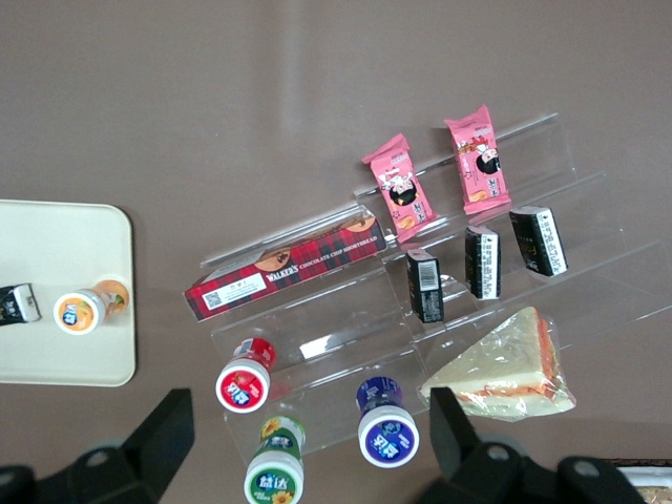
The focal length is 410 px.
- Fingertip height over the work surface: 42.6 centimeters
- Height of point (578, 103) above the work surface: 0.0 centimeters
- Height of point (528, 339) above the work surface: 20.4 centimeters
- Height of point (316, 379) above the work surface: 1.7 centimeters
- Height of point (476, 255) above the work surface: 14.0 centimeters
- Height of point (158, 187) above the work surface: 0.0 centimeters
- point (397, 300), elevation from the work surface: 1.8 centimeters
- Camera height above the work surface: 57.1 centimeters
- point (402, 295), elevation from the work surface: 1.8 centimeters
